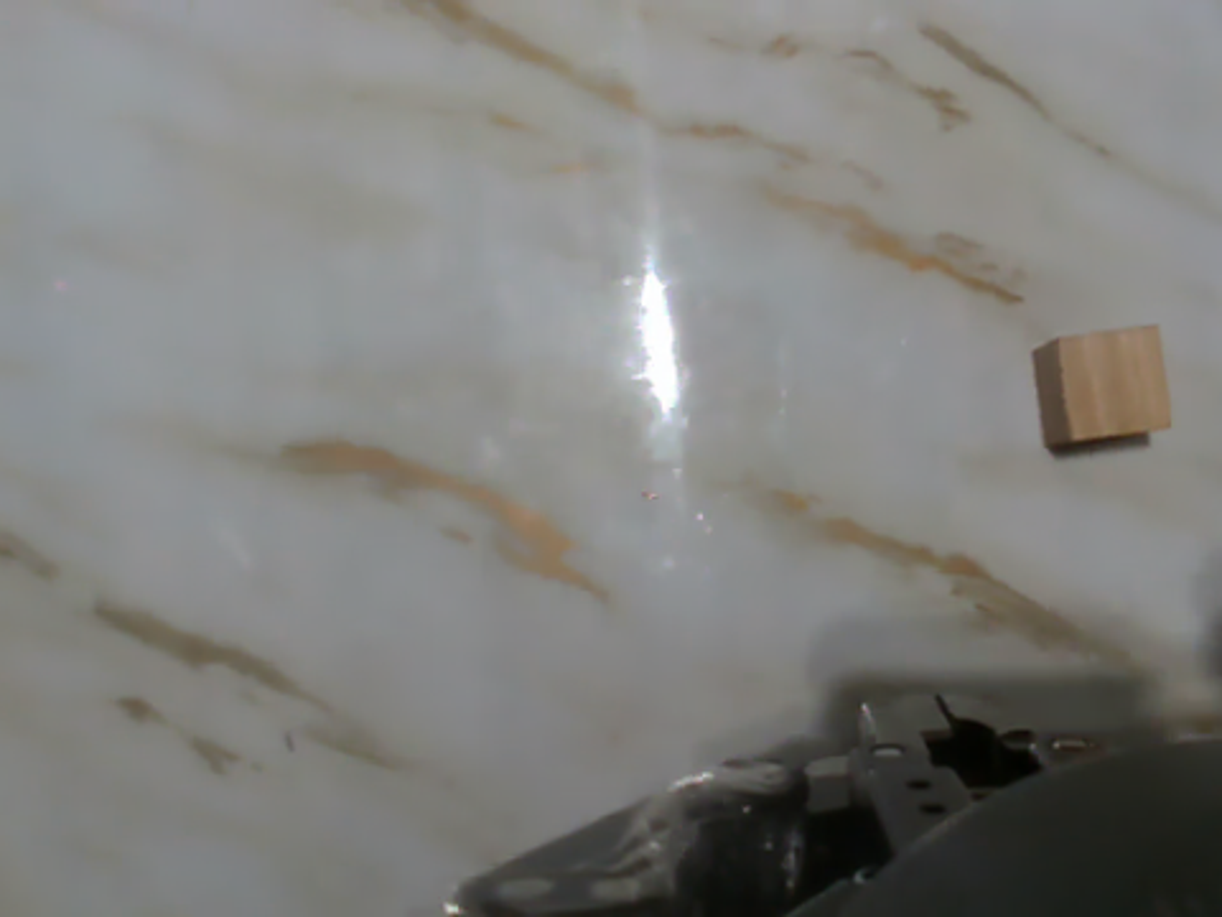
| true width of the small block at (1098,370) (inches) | 1.4 |
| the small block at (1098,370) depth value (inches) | 13.1 |
